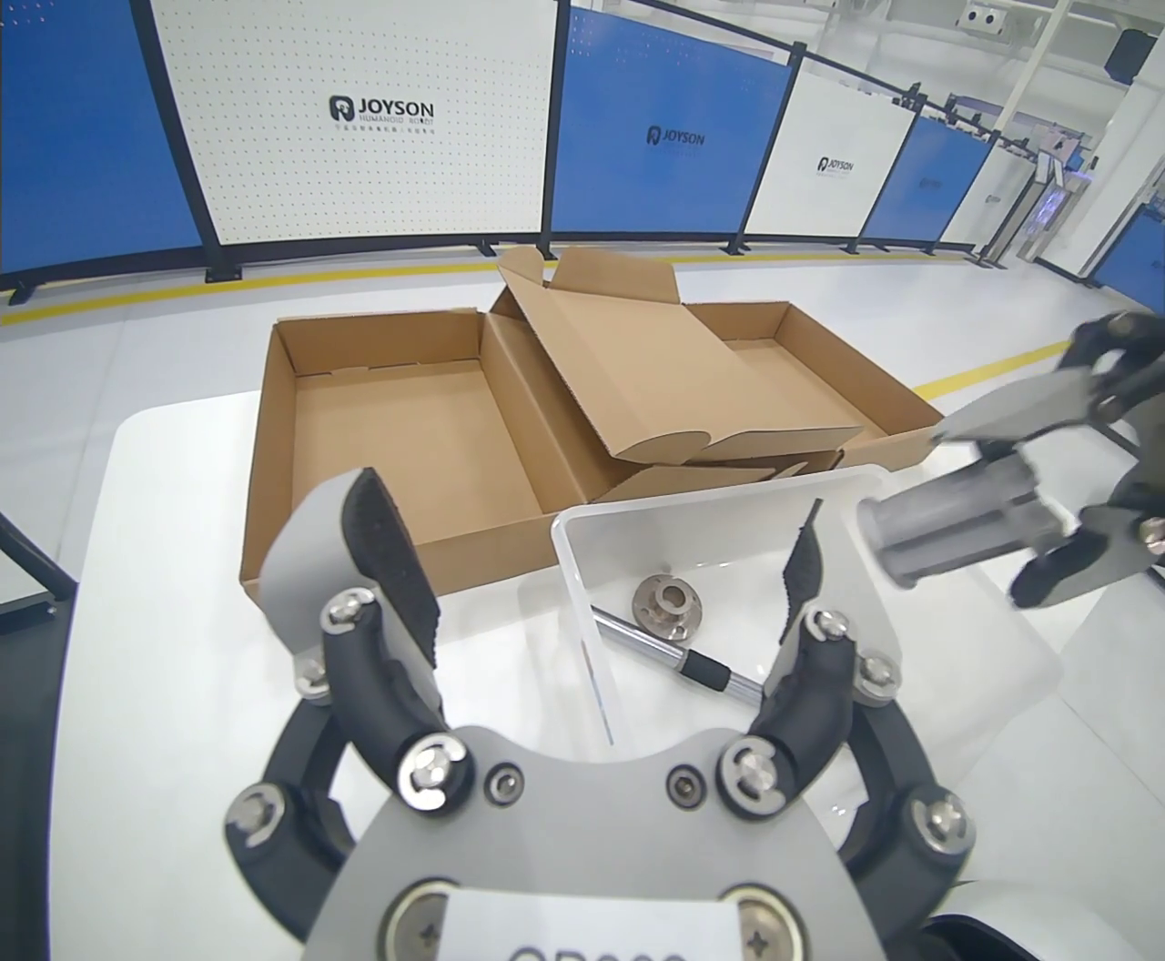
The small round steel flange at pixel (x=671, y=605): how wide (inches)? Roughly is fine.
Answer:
2 inches.
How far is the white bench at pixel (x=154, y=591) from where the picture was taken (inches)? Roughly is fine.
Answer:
13 inches.
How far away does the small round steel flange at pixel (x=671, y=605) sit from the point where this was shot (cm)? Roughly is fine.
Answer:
34 centimetres.
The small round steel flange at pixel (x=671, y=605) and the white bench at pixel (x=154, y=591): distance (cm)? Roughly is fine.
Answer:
41 centimetres.
